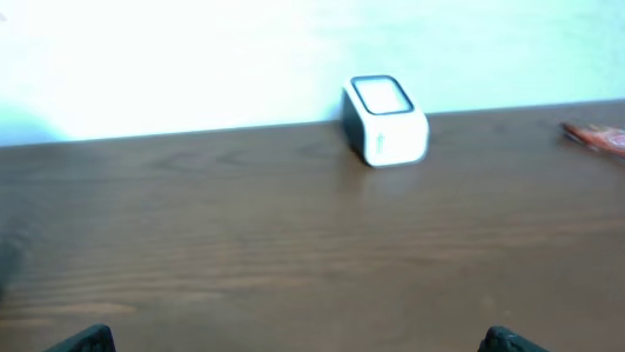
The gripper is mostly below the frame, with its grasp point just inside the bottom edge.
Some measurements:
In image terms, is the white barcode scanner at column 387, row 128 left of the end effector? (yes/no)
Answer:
no
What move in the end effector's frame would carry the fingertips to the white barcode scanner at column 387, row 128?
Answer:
11.8 centimetres to the right; 4.5 centimetres down; 40.9 centimetres forward
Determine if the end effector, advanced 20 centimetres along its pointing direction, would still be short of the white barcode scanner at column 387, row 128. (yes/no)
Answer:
yes
